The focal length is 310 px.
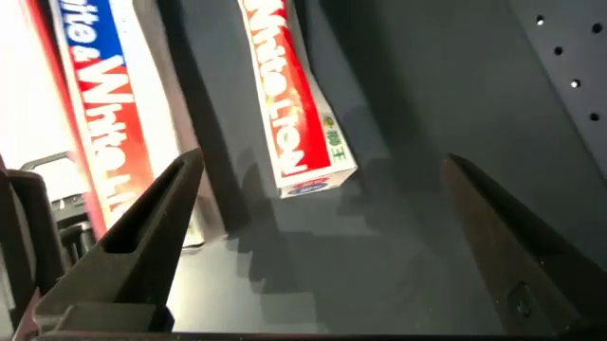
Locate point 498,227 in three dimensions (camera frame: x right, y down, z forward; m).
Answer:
(0.056, 0.017, 0.087)

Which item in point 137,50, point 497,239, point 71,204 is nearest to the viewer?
point 497,239

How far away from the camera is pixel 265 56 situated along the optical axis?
0.514 ft

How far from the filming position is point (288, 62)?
0.154m

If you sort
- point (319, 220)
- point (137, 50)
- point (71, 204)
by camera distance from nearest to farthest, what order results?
point (137, 50) → point (319, 220) → point (71, 204)

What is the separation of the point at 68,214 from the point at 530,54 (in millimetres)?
1006

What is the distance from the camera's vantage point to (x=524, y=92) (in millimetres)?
236

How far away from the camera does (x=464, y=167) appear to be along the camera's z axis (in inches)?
4.25

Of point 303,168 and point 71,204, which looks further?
point 71,204

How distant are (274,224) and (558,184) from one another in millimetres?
210

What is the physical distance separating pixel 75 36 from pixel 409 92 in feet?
0.650

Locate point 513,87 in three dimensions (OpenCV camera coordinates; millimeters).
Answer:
(162, -62, 236)

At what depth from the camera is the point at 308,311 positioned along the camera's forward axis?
0.589 ft

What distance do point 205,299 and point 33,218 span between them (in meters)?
0.319

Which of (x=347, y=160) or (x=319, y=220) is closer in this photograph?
(x=347, y=160)

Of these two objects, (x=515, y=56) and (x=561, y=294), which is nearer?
(x=561, y=294)

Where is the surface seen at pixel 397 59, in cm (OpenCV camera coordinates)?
(7.0, -8.1, 22.9)

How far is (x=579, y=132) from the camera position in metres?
0.225

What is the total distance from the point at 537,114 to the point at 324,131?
19.1 centimetres

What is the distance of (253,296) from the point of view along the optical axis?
0.581ft

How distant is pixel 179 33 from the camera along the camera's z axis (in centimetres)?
21.1

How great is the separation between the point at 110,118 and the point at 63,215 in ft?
2.906

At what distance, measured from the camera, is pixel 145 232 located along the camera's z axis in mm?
87
